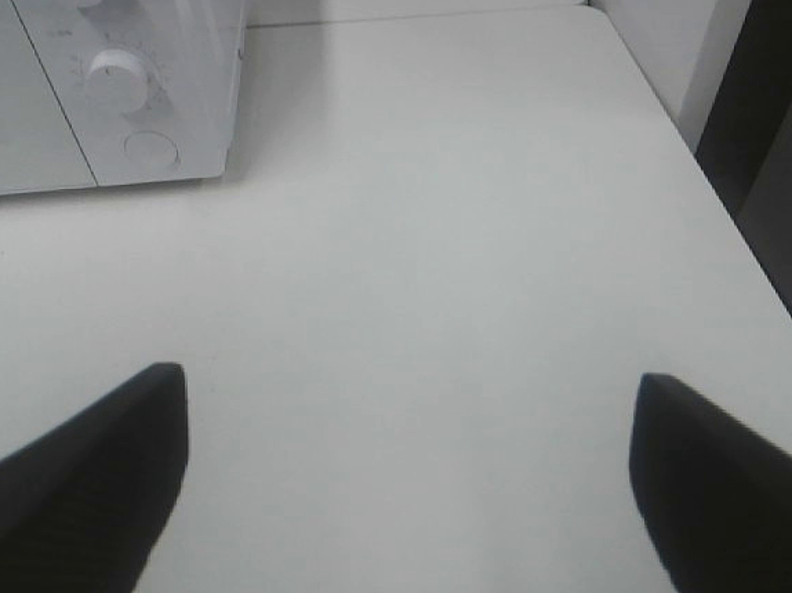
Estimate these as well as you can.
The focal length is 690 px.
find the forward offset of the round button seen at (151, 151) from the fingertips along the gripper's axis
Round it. Still 38 cm.
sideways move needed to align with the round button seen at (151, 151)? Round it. About 18 cm left, I think.
